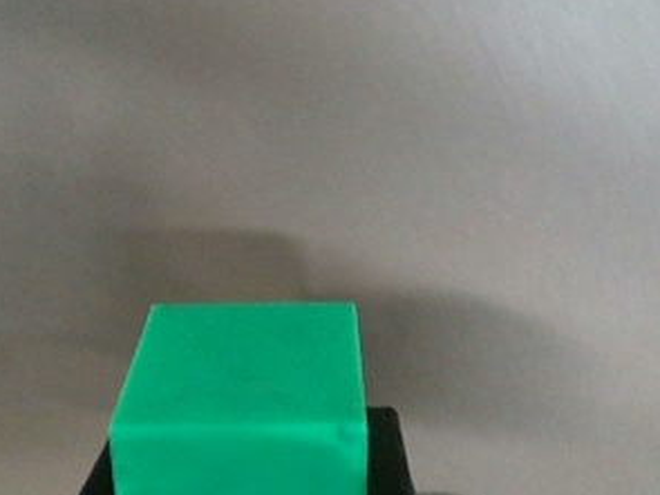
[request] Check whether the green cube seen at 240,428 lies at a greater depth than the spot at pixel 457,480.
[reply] No
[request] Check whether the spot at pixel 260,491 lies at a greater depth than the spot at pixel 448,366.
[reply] No
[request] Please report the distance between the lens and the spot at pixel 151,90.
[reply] 170 mm
